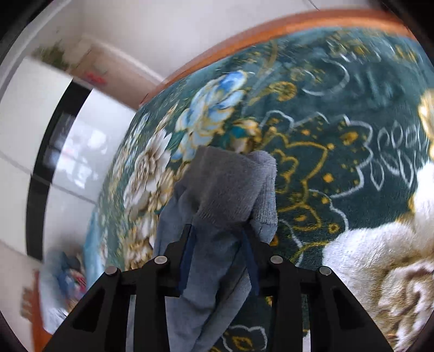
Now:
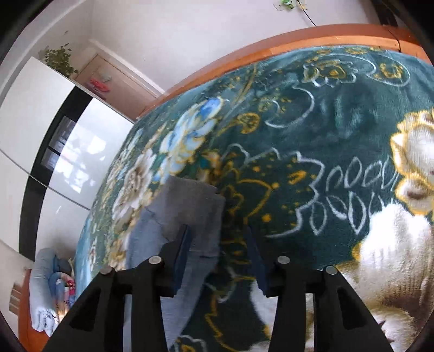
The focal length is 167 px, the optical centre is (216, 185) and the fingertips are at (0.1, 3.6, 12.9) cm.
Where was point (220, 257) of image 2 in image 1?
[279, 227]
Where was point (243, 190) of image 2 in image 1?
[296, 153]
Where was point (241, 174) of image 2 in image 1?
[290, 138]
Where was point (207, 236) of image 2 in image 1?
[260, 206]
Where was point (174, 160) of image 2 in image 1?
[197, 134]
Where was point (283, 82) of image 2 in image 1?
[311, 55]
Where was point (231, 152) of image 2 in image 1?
[271, 118]
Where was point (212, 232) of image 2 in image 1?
[266, 200]
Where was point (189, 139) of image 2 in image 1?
[213, 112]
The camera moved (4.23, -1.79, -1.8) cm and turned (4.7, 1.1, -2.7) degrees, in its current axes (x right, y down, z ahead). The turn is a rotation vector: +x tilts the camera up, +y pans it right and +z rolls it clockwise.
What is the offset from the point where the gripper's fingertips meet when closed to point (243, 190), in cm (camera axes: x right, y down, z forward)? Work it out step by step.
Same point in image 1: (296, 153)
Lens distortion: too large to triangulate
Estimated depth ~ 15.0 cm
Right of the camera = (x - centre x) * depth / focal length = (243 - 216) * 15.0 / 167 = 2.4 cm
Down from the camera = (y - centre y) * depth / focal length = (190 - 185) * 15.0 / 167 = 0.4 cm
From the fingertips = (right, down, depth) - fingertips = (2.4, 0.4, 15.0) - (0.1, 3.6, 12.9) = (2.3, -3.2, 2.1) cm
Would the fingertips close on that exact spot? no
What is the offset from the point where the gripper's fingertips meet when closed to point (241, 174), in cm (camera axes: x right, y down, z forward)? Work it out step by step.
Same point in image 1: (290, 138)
Lens distortion: too large to triangulate
Estimated depth ~ 16.0 cm
Right of the camera = (x - centre x) * depth / focal length = (241 - 216) * 16.0 / 167 = 2.4 cm
Down from the camera = (y - centre y) * depth / focal length = (174 - 185) * 16.0 / 167 = -1.1 cm
From the fingertips = (right, down, depth) - fingertips = (2.4, -1.1, 16.0) - (0.1, 3.6, 12.9) = (2.3, -4.7, 3.1) cm
Would the fingertips close on that exact spot? no
